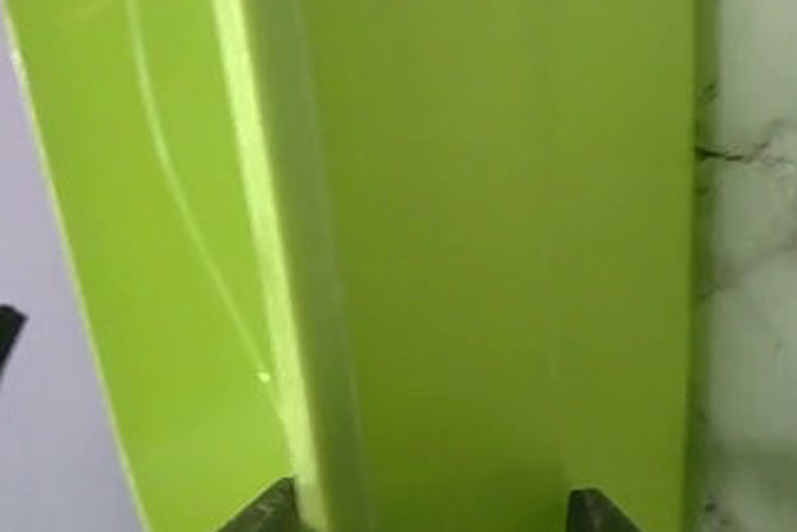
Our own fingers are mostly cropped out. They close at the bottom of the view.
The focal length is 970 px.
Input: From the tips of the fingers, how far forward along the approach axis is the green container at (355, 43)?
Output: It's 1.4 cm.
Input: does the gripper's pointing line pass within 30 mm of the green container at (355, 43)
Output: nope
